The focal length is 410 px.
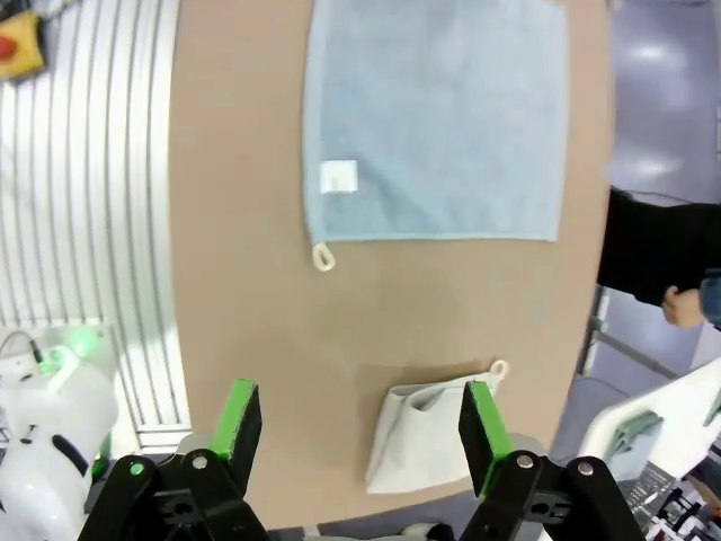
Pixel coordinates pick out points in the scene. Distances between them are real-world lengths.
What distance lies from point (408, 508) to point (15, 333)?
1925 millimetres

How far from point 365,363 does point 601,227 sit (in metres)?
0.415

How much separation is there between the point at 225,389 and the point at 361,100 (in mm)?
347

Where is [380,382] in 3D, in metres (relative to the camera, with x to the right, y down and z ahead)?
(0.023, 0.128, 0.496)

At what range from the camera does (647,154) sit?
5.760 feet

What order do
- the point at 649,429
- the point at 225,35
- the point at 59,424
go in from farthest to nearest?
the point at 649,429 → the point at 59,424 → the point at 225,35

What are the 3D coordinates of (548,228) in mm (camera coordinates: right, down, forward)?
(255, -70, 516)

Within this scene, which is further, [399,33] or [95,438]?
[95,438]

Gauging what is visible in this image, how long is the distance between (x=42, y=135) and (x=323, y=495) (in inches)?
24.98

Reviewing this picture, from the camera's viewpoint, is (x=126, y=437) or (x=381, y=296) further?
(x=126, y=437)

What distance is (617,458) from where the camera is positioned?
0.736 metres

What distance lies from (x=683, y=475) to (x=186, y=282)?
1.866 metres

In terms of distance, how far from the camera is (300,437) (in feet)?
1.587

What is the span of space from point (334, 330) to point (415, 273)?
11.4cm

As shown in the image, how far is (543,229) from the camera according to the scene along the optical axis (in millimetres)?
514

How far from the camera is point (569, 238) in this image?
53.5 cm

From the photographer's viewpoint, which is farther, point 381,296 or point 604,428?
point 604,428

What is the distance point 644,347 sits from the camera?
213.6 cm

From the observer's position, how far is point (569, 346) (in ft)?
1.967

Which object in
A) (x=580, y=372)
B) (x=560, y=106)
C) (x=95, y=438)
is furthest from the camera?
(x=580, y=372)

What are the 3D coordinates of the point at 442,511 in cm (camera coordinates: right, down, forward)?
(43.6, 125.8, 194.4)

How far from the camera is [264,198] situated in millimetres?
393

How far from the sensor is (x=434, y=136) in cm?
42.9
